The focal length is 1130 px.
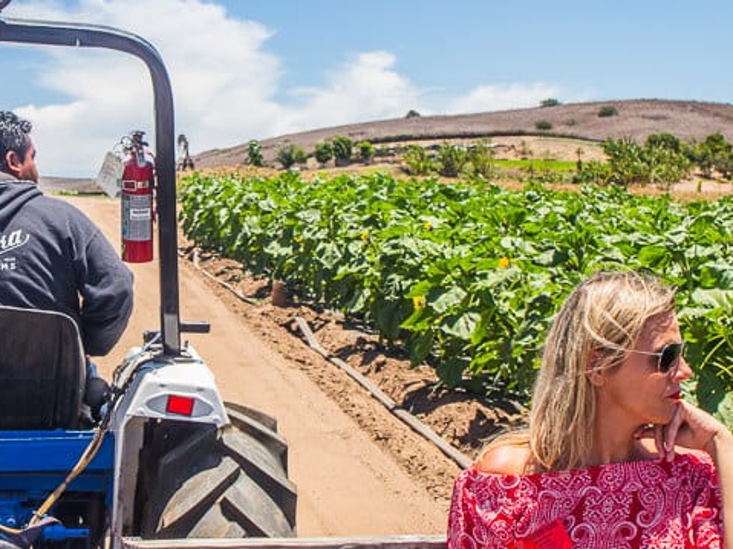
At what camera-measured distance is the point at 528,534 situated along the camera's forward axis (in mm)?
2579

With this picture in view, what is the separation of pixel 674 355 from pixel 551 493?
1.42 ft

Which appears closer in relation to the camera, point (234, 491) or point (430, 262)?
point (234, 491)

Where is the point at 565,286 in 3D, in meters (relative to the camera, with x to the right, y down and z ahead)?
(1.39, 0.09, 7.96)

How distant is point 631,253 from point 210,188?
56.7 ft

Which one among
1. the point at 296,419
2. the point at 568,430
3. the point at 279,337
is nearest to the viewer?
the point at 568,430

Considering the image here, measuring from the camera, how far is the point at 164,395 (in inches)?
138

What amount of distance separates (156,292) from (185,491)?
40.3ft

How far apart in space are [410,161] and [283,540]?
51382 mm

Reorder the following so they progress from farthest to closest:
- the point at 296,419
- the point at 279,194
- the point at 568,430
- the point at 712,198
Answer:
1. the point at 712,198
2. the point at 279,194
3. the point at 296,419
4. the point at 568,430

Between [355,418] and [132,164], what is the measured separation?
17.6 ft

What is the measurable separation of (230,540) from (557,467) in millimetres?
806

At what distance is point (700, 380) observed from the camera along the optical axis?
611 cm

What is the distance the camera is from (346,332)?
1201cm

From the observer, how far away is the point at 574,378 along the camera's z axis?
2708 mm

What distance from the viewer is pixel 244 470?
3.75 metres

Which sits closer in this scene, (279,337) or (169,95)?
(169,95)

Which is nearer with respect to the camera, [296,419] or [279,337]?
[296,419]

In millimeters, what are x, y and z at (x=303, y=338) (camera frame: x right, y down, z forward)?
(-677, 693, 12115)

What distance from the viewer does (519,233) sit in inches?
451

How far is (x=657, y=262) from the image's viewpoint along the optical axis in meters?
7.74

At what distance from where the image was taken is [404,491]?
703 centimetres

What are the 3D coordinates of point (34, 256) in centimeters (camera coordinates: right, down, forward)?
(-107, -6, 359)
